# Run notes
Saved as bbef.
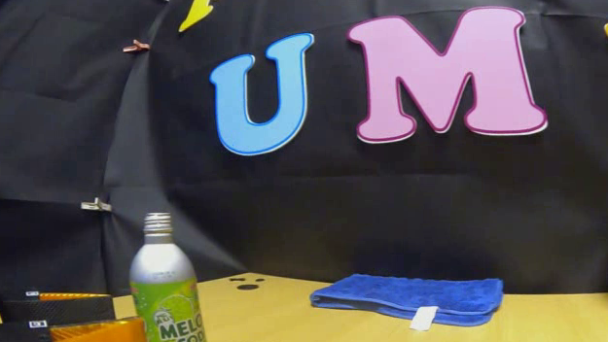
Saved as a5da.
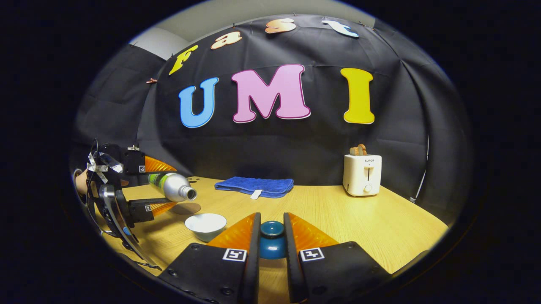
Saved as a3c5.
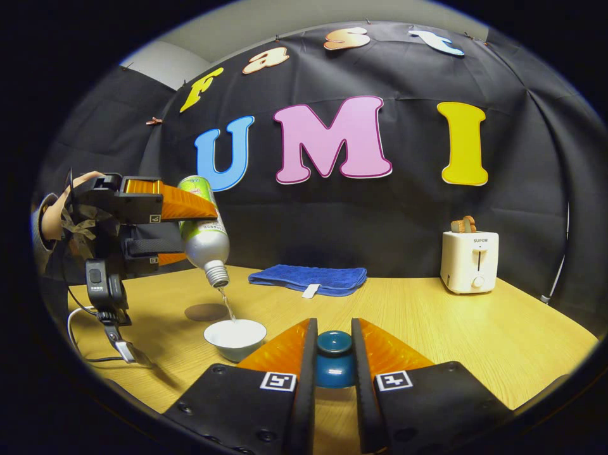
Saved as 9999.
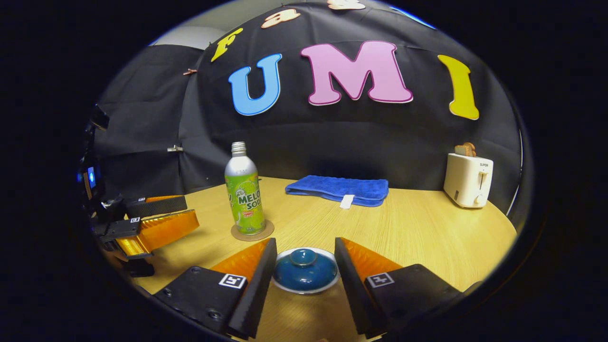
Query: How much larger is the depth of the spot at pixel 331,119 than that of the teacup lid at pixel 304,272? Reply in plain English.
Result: About 44.3cm.
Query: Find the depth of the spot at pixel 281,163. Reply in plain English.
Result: The spot at pixel 281,163 sits about 75.1cm away.
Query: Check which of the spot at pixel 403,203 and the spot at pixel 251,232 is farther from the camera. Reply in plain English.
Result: The spot at pixel 403,203 is the more distant one.
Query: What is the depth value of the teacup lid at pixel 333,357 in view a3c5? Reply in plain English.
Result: Somewhere near 9.6cm.
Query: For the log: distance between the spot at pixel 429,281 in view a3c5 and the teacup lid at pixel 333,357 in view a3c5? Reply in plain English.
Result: About 54.7cm, straight-line.
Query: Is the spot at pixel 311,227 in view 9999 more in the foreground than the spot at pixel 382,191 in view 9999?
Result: yes
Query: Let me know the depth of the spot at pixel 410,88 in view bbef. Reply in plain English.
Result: Looks like 61.0cm.
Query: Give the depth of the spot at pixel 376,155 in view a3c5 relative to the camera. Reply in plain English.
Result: 54.4cm from the camera.
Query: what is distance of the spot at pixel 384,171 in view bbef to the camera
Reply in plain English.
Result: I'd say 65.2cm.
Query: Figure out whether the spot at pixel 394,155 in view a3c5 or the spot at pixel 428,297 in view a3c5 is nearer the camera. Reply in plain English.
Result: The spot at pixel 428,297 in view a3c5, by the look of it.
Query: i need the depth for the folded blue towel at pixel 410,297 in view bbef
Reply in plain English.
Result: I'd say 50.7cm.
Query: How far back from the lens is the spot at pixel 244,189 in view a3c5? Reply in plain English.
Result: Around 77.8cm.
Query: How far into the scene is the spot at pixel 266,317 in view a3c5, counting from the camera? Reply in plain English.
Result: About 38.6cm from the camera.
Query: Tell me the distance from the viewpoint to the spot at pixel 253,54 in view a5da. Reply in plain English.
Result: Roughly 57.4cm from the viewpoint.
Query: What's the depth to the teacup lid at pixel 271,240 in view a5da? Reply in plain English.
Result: Looks like 9.7cm.
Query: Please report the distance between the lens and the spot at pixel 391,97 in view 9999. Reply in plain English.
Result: It's roughly 39.5cm from the lens.
